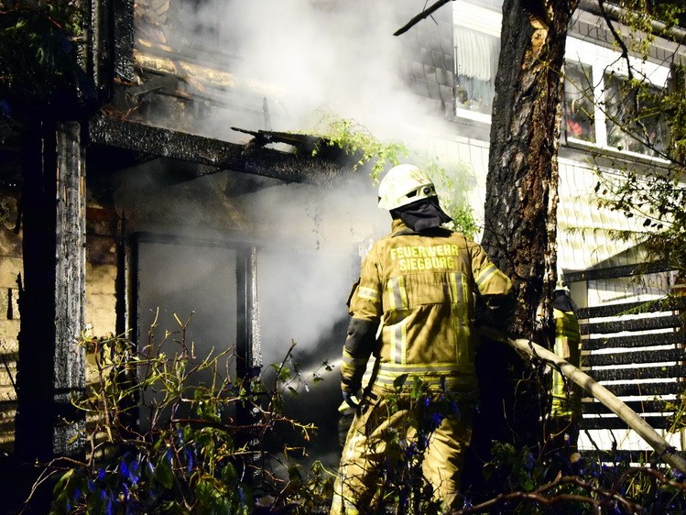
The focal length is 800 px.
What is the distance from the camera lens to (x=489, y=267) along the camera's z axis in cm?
478

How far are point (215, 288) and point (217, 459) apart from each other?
255 inches

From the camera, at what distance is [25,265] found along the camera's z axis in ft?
18.2

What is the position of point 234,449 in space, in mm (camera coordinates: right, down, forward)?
(-448, 790, 3270)

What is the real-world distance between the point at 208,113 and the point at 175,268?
1.74 metres

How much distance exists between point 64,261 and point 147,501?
349 centimetres

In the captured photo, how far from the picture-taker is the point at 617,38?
5355 millimetres

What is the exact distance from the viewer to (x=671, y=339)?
26.4 feet

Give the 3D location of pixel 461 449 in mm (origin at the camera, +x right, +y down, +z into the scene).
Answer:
(678, 1103, 4611)

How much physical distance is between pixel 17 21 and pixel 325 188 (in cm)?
357

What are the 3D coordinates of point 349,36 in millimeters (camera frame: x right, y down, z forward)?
(82, -2925, 10702)

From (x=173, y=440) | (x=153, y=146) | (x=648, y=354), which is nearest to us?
(x=173, y=440)

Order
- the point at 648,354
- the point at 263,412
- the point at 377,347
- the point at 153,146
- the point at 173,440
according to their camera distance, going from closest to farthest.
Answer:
the point at 173,440 < the point at 263,412 < the point at 377,347 < the point at 153,146 < the point at 648,354

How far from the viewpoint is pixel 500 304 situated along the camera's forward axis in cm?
480

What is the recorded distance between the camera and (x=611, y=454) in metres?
2.82

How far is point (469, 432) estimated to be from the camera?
15.3 ft

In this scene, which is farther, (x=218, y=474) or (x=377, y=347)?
(x=377, y=347)

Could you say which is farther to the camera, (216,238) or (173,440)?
(216,238)

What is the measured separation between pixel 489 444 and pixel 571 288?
842 cm

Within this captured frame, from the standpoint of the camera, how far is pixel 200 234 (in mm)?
8537

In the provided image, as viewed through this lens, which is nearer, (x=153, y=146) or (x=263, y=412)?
(x=263, y=412)

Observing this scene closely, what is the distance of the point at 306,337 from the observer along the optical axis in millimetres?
9649

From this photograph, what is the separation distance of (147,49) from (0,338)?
137 inches
